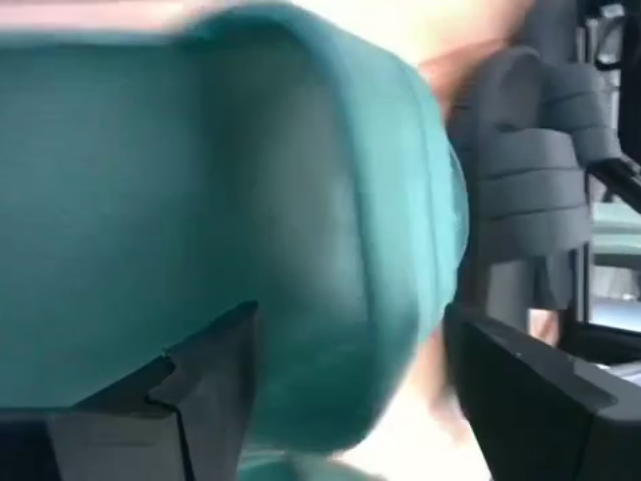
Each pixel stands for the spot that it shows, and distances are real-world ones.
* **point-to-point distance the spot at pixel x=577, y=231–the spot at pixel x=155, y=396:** 10.3 inches
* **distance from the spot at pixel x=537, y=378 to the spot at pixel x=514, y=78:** 10.2 inches
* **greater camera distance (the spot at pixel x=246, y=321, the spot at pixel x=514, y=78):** the spot at pixel x=514, y=78
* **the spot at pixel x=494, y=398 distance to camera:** 3.2 inches
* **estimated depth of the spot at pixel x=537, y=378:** 2.7 inches
